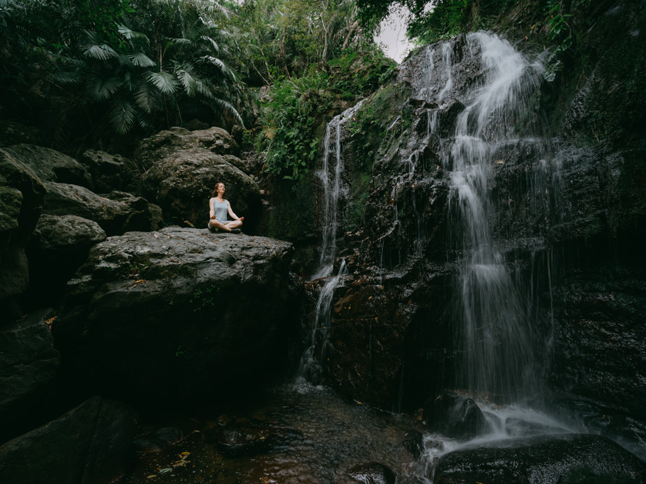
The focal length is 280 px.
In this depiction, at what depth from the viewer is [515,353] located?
434 centimetres

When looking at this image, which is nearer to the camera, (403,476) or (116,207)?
(403,476)

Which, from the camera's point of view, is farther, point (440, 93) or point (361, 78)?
point (361, 78)

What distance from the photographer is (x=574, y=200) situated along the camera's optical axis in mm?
4198

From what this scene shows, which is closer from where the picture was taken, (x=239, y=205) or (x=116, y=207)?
(x=116, y=207)

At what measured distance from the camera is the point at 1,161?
311 cm

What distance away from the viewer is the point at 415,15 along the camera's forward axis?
35.2 feet

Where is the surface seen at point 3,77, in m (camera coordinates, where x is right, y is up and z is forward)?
(-11.35, 5.84, 9.75)

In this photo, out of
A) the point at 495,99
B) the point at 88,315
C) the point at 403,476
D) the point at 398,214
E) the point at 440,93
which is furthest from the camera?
the point at 440,93

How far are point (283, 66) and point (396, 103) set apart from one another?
9.66 m

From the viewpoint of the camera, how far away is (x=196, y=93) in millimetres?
11949

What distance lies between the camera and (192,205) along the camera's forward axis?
8.13 meters

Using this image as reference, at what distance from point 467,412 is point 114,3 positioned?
49.3ft

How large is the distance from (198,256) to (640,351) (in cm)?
625

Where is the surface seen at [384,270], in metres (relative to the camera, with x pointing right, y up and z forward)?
(1.06, -0.49, 4.79)

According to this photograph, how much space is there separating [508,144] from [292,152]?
5.88 meters

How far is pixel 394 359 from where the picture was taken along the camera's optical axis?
13.6 ft

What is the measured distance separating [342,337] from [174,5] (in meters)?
16.1

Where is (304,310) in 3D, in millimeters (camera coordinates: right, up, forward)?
(-406, -1480, 5958)

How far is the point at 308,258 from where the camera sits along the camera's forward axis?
8098 millimetres

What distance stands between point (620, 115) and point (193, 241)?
6970mm

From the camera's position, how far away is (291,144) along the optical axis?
9016 millimetres

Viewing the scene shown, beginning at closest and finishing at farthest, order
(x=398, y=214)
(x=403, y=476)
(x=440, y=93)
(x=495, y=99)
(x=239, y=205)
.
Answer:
(x=403, y=476) < (x=398, y=214) < (x=495, y=99) < (x=440, y=93) < (x=239, y=205)
